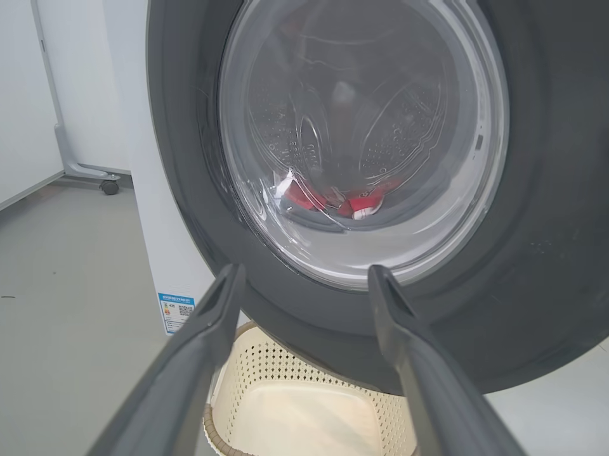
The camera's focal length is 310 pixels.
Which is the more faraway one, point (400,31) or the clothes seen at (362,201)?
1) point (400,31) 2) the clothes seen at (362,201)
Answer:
2)
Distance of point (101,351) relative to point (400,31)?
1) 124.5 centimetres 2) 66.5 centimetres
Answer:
2)
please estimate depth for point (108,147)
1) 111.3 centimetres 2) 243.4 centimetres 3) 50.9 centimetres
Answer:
1)
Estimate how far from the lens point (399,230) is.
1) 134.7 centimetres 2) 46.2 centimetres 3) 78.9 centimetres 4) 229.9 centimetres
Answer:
2)
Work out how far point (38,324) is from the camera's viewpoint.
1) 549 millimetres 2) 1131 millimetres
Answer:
1)
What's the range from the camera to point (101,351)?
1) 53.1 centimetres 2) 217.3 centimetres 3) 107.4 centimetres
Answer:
1)
